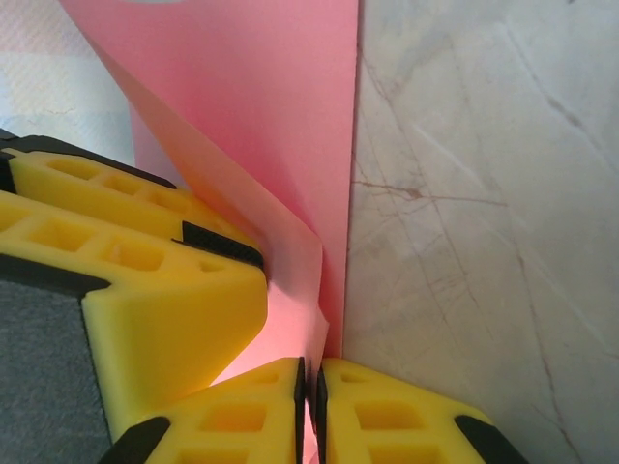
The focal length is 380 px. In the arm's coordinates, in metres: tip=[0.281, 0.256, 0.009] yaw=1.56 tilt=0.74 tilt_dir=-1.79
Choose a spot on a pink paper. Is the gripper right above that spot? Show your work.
Pink paper: at (256, 72)
Where the gripper would land: (311, 376)
Gap right in the picture ≈ -0.015 m
Gap up in the picture ≈ 0.070 m
Picture right, in the arm's axes = (cos(yaw), sin(yaw)) = (cos(1.56), sin(1.56)) = (0.011, 1.000)
Picture up, in the arm's axes = (-sin(yaw), cos(yaw)) = (-1.000, 0.011)
Move = gap right × picture right + gap up × picture up = -0.015 × (0.011, 1.000) + 0.070 × (-1.000, 0.011) = (-0.070, -0.014) m
New position = tip + move = (0.281, 0.256) + (-0.070, -0.014) = (0.211, 0.242) m
Length of the move = √((-0.070)² + (-0.014)²) = 0.071 m
Lined up (within 0.02 m)? 0.071 ≥ 0.02, so no
